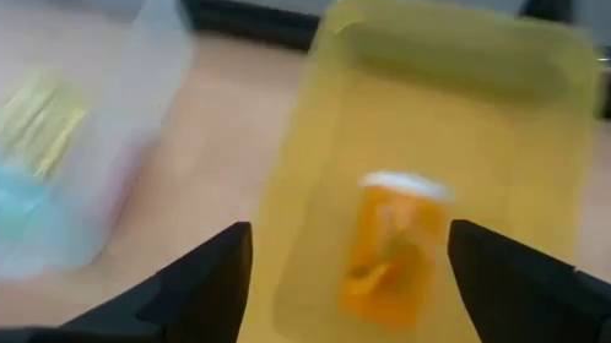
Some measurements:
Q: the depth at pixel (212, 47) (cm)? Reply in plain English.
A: Its depth is about 27.7 centimetres.
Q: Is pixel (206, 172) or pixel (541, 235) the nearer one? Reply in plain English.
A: Pixel (541, 235) is closest.
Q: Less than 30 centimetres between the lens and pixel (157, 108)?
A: yes
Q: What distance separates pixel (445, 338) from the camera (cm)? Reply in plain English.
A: Around 20.5 centimetres.
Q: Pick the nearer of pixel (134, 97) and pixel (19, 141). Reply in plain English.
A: Looks like pixel (134, 97).
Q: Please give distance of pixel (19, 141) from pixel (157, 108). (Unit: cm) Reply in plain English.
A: roughly 9.8 centimetres
